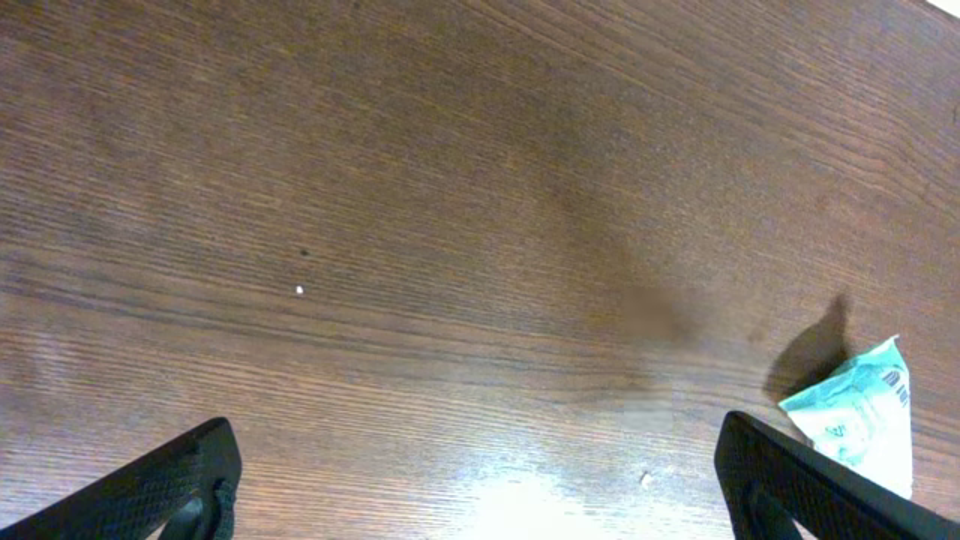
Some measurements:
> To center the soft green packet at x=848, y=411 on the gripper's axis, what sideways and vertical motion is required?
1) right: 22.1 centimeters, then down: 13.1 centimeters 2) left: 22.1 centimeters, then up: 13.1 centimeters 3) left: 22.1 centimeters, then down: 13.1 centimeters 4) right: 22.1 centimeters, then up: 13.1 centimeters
1) right: 22.1 centimeters, then down: 13.1 centimeters
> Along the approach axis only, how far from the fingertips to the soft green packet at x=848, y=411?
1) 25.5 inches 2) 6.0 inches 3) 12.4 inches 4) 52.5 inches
2) 6.0 inches
